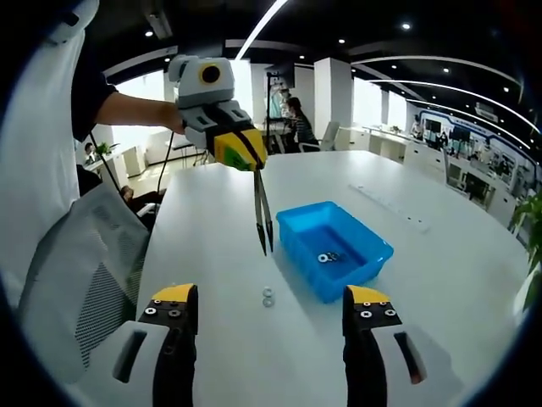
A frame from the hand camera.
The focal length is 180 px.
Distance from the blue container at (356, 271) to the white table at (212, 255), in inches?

Somewhere around 8.7 inches.

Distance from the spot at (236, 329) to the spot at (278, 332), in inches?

Somewhere around 1.9 inches.

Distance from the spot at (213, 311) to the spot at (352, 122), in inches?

Somewhere around 193.9 inches.

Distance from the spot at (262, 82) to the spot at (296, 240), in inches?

Somewhere around 177.4 inches.

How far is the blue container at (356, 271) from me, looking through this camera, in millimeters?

About 183 millimeters from the camera.

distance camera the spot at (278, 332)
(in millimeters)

The depth is 170 millimeters.

